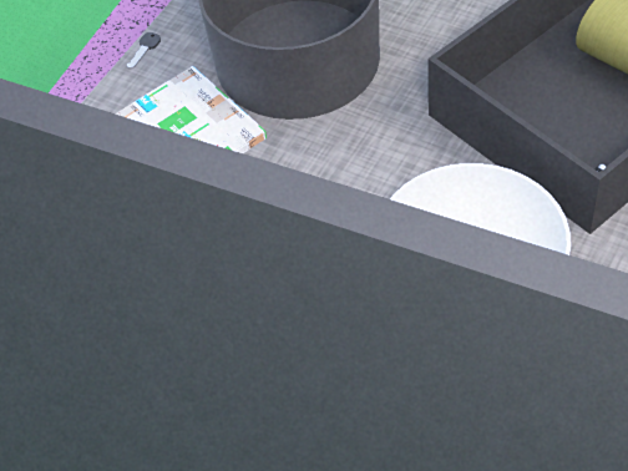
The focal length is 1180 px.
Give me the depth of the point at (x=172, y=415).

In this image, the depth of the point at (x=172, y=415) is roughly 0.705 meters.

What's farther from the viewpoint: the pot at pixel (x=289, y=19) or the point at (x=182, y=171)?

Looking at the pot at pixel (x=289, y=19) and the point at (x=182, y=171), the one further back is the pot at pixel (x=289, y=19).

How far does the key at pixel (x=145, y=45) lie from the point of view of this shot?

The z-distance from the camera to the key at pixel (x=145, y=45) is 1.209 meters.

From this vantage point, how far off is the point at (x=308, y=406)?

The estimated depth of the point at (x=308, y=406) from the camera is 0.610 meters.

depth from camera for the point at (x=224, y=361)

From the lens, the point at (x=224, y=361) is about 0.612 meters away.

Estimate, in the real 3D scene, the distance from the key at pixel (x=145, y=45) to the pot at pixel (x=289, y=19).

The distance from the key at pixel (x=145, y=45) to the pot at pixel (x=289, y=19) is 0.150 meters.

